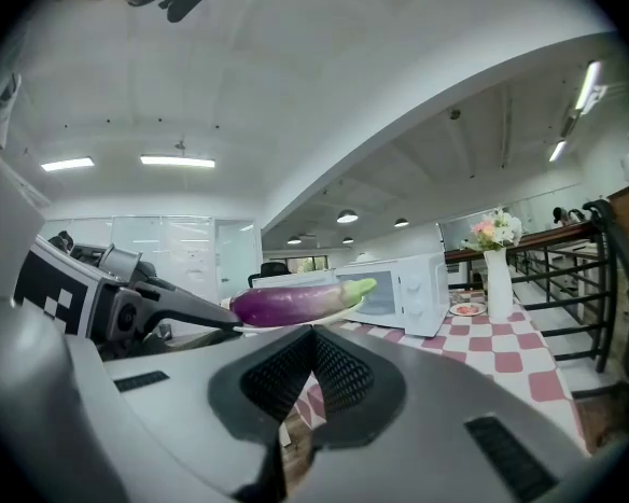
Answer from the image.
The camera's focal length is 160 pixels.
The spot at [197, 143] is how far from the camera?

7.8 feet

between the spot at [166, 233] and the eggplant @ [292, 299] which is further from camera

The spot at [166, 233]

